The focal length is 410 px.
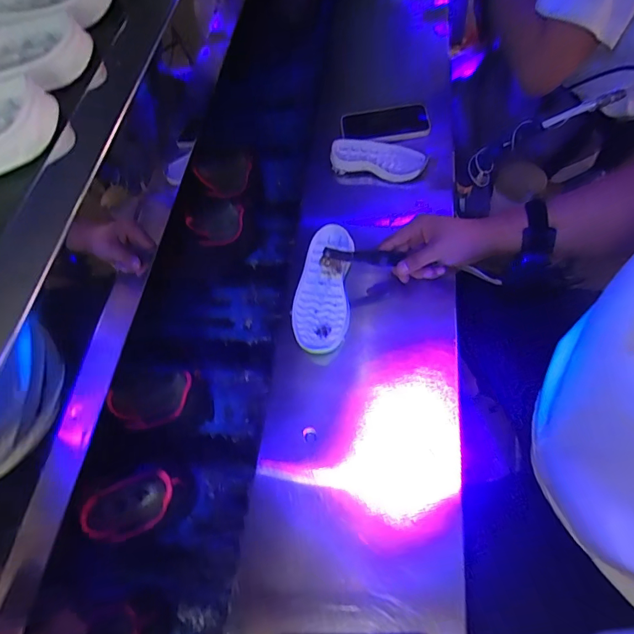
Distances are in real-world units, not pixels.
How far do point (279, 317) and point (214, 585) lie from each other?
1.204 ft

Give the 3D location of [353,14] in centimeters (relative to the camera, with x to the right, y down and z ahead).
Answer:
(8.5, -69.8, 93.4)

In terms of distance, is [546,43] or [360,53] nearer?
[546,43]

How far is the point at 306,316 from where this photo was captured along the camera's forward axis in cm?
57.7

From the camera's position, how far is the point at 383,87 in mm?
1094

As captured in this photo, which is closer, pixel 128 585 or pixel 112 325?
pixel 128 585

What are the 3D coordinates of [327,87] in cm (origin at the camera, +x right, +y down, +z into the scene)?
(2.7, -56.9, 100.4)

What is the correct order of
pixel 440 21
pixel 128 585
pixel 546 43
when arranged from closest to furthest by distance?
pixel 128 585, pixel 546 43, pixel 440 21

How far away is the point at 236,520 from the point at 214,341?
0.260m

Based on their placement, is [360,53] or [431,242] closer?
[431,242]

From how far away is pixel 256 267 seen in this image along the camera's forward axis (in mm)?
693

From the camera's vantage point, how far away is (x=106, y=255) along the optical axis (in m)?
0.615

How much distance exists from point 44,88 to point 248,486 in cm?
46.1

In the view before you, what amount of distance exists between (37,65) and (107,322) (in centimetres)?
37.1

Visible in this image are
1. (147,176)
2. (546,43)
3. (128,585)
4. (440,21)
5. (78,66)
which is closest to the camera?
(78,66)

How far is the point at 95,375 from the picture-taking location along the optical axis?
22.07 inches

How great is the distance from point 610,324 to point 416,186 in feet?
1.340

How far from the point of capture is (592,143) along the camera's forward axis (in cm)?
79.4

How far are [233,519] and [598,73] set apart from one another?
2.964ft

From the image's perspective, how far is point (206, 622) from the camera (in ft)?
1.558

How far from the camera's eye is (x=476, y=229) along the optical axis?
1.732ft

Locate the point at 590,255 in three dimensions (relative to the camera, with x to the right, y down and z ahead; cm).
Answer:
(33.6, -7.6, 49.9)

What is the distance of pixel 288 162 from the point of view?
0.832 meters
